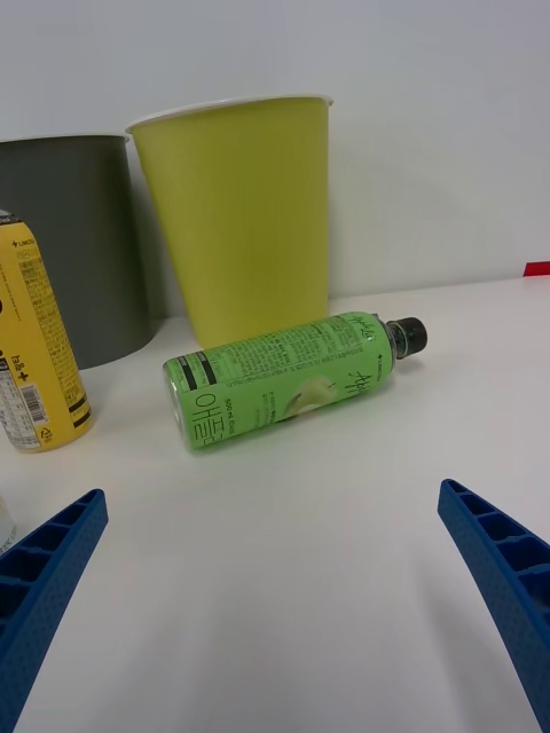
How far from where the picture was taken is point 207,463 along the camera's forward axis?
11.80 inches

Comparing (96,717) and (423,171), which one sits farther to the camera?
(423,171)

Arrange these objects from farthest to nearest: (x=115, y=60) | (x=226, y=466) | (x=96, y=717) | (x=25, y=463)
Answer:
(x=115, y=60) → (x=25, y=463) → (x=226, y=466) → (x=96, y=717)

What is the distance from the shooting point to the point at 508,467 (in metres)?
0.256

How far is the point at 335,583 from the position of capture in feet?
0.659

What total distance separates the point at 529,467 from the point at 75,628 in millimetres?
248

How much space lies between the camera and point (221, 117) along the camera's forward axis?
0.362 metres

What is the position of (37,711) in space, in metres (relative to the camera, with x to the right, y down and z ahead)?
(-0.088, 0.129, 0.167)

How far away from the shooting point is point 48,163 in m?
0.401

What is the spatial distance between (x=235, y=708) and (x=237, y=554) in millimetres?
71

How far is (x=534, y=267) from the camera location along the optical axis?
598 mm

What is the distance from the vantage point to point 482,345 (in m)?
0.414

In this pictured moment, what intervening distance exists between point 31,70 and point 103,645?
603 millimetres

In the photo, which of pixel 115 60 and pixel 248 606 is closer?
pixel 248 606

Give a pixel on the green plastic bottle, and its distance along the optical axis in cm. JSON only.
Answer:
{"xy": [293, 379], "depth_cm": 30.6}

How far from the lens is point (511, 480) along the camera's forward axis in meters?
0.247

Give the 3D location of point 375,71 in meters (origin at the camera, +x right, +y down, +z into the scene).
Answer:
(0.116, -0.337, 0.506)

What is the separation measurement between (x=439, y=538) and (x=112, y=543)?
0.557ft
